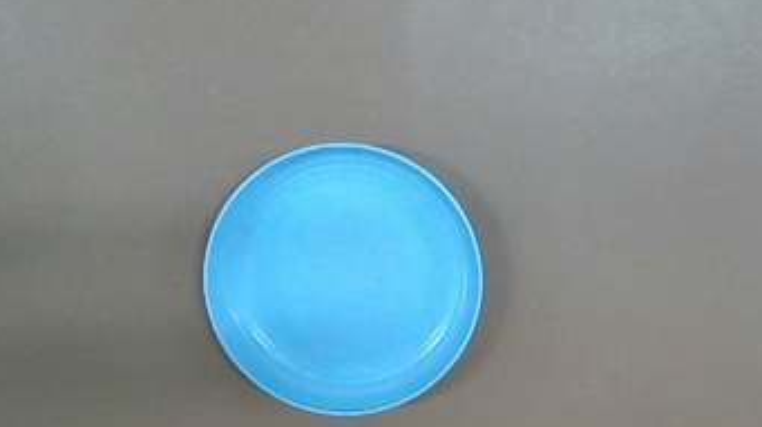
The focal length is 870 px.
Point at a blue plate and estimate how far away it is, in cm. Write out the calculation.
Position in the image: (343, 280)
Edges: (204, 279), (481, 279)
Apparent size = 481 - 204 = 277 px
Real size: about 19.9 cm
Depth = focal length * real size / apparent size = 870 * 19.9 / 277 = 62.5 cm
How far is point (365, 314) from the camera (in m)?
0.636
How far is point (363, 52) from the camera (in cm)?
61.7
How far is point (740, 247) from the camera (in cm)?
64.3
